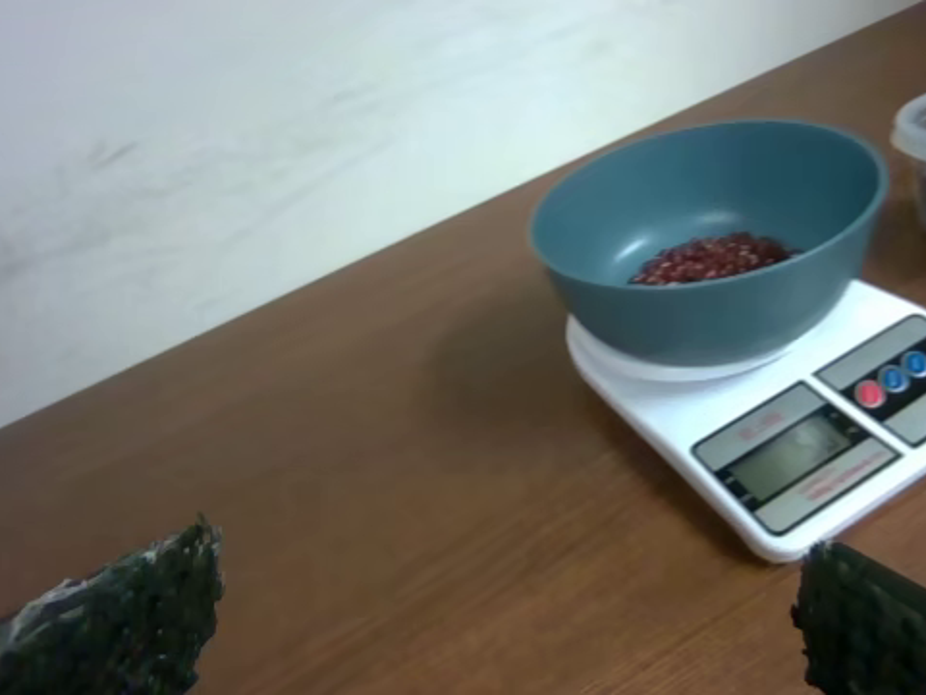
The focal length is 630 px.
Q: Along the gripper's pointing direction, would the teal bowl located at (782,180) lie beyond a 10 cm advance? (yes/no)
A: yes
Q: Tell me the along-axis distance from the gripper's tips to the white scale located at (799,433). A rough figure will do.
A: 17 cm in the pointing direction.
Q: how do i move the hand so it points straight at the teal bowl, left/right and up/down
A rough figure will do.
A: Roughly 15 cm to the right and 0 cm up.
Q: To center the gripper on the white scale, go left or right?
A: Right, I think.
